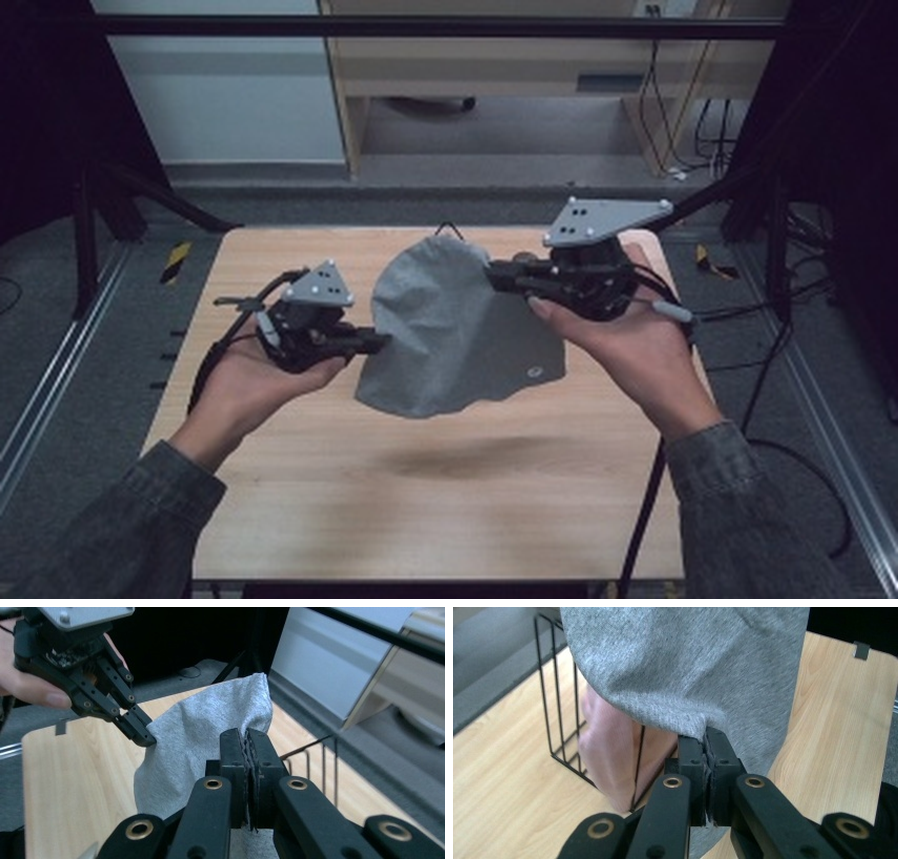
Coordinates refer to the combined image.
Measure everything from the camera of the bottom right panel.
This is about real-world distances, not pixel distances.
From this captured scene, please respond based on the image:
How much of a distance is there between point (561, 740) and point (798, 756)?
351mm

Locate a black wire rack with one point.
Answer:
(560, 701)

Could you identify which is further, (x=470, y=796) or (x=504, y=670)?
(x=504, y=670)

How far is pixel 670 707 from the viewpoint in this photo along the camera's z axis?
0.328 feet

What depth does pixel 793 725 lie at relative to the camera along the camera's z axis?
0.36m

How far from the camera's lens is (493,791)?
324mm

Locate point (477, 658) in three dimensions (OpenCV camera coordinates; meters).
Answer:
(-1.200, -0.449, 1.368)

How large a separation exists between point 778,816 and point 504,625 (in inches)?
80.72

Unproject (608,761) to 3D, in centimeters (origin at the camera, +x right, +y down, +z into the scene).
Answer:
(-5.7, 2.4, 19.4)

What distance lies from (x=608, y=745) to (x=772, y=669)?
0.13 m

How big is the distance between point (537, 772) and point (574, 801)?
79 millimetres

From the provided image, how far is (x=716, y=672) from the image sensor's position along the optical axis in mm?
108

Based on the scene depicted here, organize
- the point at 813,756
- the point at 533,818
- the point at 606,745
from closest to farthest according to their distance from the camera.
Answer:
1. the point at 606,745
2. the point at 533,818
3. the point at 813,756

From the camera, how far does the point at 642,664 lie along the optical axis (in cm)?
10.7

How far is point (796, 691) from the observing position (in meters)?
0.40

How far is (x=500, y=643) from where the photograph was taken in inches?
56.64

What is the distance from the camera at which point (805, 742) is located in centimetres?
34.5

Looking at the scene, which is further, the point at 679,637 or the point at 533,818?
the point at 533,818

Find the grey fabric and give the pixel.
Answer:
(689, 665)
